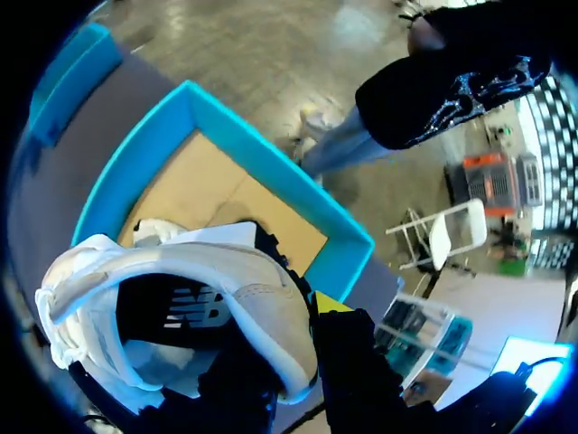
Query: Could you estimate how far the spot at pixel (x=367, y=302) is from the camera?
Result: 46 centimetres
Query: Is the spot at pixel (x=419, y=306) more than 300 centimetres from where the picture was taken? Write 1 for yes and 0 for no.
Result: 0
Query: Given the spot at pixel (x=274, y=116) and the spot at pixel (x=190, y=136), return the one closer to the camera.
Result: the spot at pixel (x=190, y=136)
